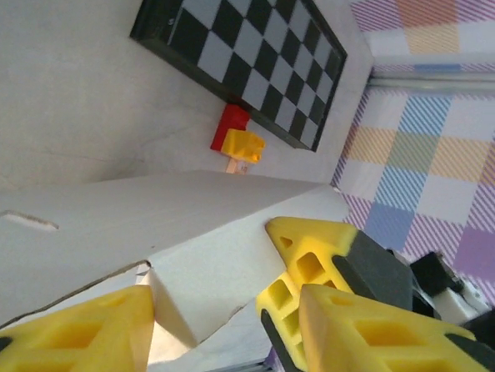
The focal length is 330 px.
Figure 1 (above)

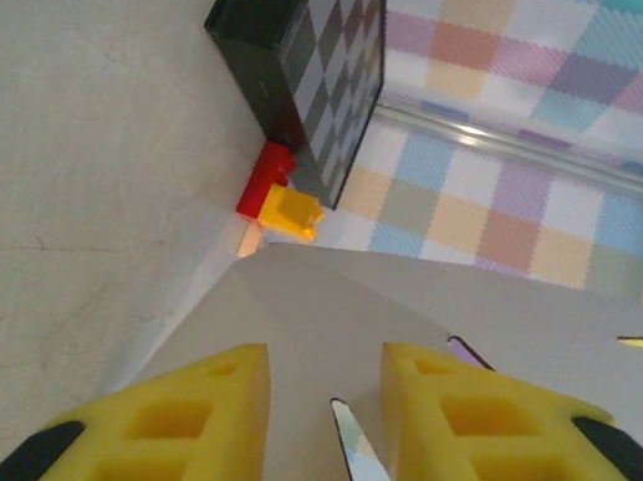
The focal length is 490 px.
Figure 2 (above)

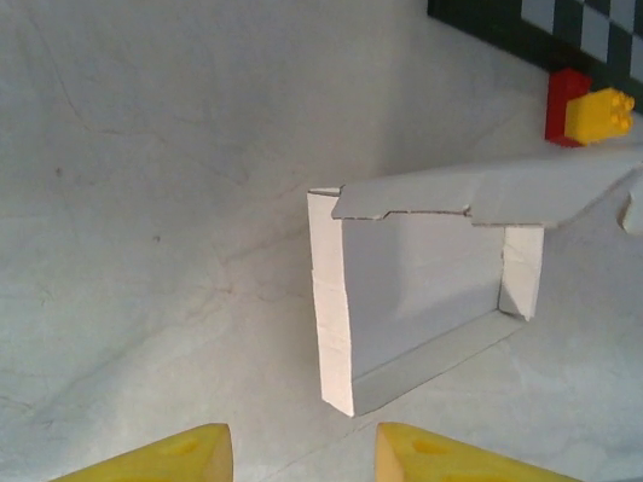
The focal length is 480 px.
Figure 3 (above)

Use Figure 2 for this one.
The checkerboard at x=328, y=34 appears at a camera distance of 32.9 centimeters.
